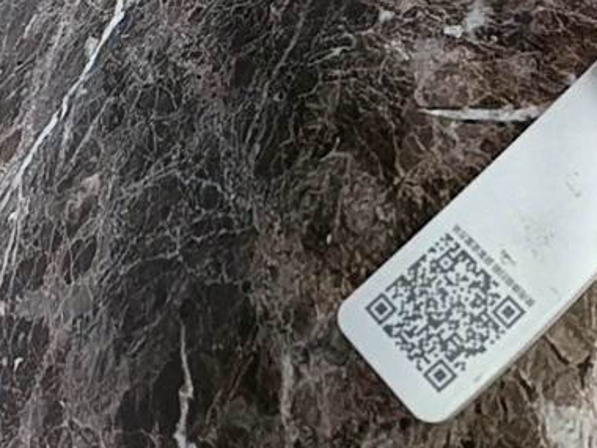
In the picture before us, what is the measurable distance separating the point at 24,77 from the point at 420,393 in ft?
0.78

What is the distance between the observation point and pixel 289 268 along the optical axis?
0.15m

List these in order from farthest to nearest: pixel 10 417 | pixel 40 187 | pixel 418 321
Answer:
pixel 40 187, pixel 10 417, pixel 418 321

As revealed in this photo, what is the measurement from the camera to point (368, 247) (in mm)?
146

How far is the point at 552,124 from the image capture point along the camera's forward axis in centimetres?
11.6

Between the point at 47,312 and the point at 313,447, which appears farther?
the point at 47,312

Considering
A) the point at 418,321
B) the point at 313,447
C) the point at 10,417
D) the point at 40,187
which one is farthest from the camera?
the point at 40,187

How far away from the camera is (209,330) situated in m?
0.15

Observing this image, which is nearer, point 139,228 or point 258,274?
point 258,274

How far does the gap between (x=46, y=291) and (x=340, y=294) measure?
0.11 meters

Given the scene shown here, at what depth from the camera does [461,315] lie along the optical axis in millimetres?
109

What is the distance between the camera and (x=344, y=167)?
0.513 ft

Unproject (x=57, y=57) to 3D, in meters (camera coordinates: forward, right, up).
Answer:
(0.236, -0.118, 0.080)

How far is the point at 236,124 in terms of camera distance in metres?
0.18

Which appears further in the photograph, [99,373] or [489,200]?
[99,373]

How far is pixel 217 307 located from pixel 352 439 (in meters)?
0.06

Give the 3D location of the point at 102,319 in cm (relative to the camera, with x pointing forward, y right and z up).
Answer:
(17.2, -6.6, -3.2)

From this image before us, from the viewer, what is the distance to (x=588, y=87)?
115 mm

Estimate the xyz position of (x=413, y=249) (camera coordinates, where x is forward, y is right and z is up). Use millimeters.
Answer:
(118, 26, -6)

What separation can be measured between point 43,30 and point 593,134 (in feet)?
0.85

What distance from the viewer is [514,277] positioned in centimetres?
10.8

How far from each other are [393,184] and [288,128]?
0.04 metres

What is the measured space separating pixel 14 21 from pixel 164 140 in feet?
0.56
